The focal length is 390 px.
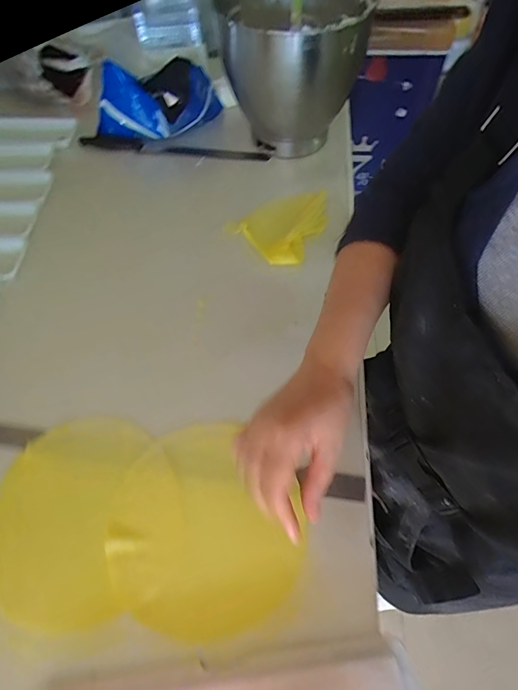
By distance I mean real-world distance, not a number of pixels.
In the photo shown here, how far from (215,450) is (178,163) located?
1.773 ft

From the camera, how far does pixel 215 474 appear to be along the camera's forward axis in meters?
0.431

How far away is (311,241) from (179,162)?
0.985 ft

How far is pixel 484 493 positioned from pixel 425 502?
103 mm

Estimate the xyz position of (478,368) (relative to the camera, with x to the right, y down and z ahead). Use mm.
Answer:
(126, 13, 226)

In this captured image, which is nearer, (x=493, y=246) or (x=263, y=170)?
(x=493, y=246)

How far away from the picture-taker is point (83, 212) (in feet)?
2.428

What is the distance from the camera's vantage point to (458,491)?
0.319m

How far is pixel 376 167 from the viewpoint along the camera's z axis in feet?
4.460

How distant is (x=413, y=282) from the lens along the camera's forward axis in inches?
11.57

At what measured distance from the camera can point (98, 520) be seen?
0.416 meters

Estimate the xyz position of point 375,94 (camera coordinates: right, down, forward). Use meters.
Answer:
(0.366, -0.787, 1.237)

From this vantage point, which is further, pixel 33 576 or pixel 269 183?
pixel 269 183

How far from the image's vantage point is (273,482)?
0.286 m

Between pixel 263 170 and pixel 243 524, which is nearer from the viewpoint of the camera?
pixel 243 524

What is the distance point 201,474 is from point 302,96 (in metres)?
0.606

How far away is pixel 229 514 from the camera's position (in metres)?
0.420

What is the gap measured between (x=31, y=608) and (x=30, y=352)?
341 millimetres

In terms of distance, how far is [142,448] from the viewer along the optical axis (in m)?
0.445

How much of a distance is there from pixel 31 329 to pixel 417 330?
53.2 cm

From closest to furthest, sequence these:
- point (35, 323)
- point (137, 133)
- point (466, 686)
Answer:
point (35, 323) → point (137, 133) → point (466, 686)

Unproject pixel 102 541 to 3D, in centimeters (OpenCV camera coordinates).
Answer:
(-16.3, 20.5, 41.0)

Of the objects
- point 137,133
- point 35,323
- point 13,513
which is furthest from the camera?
point 137,133
